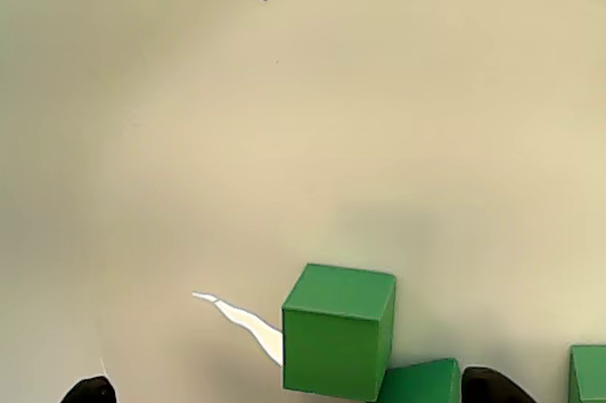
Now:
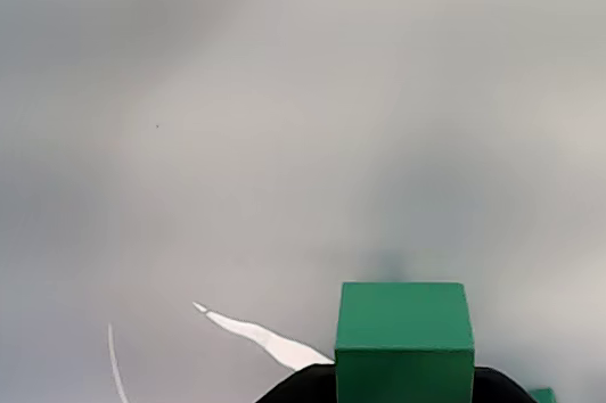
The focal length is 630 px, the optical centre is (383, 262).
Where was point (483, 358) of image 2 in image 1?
[406, 326]
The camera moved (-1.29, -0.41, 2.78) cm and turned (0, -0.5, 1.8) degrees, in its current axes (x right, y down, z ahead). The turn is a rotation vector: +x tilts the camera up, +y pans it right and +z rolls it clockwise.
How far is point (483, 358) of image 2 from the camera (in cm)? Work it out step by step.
Match in image 1: (406, 326)
Lens distortion: small
Without the rotation = (406, 326) rotated by (0, 0.5, -1.8) degrees = (414, 325)
Disparity in x = 414 - 483 = -69 px
Pixels from centre = 414 - 383 = 31 px
Depth = (focal length · move right - pixels from centre · move ahead) / disparity = (630 · (-1.29) - 31 · 2.78) / (-69) = (-812.7 - 86.18) / (-69) = -898.88 / (-69) = 13.0 cm
